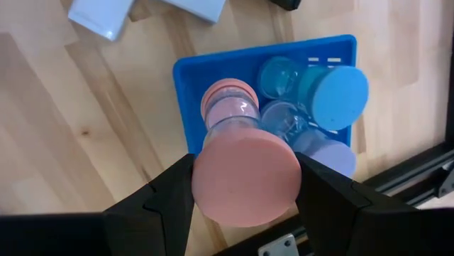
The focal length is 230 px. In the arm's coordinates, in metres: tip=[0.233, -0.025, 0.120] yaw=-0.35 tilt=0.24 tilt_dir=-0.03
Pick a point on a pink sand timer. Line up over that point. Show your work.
Pink sand timer: pixel (243, 160)
Where the gripper would land: (248, 165)
Gap right in the picture ≈ -0.009 m
Gap up in the picture ≈ 0.012 m
Picture right, in the arm's axes = (cos(yaw), sin(yaw)) = (cos(-0.35), sin(-0.35)) = (0.939, -0.343)
Picture up, in the arm's axes = (-sin(yaw), cos(yaw)) = (0.343, 0.939)
Move = gap right × picture right + gap up × picture up = -0.009 × (0.939, -0.343) + 0.012 × (0.343, 0.939) = (-0.004, 0.014) m
Goal = tip + move = (0.233, -0.025) + (-0.004, 0.014) = (0.229, -0.011) m
Length of the move = √((-0.004)² + 0.014²) = 0.015 m
Lined up before the move (within 0.02 m)? 0.015 < 0.02, so yes
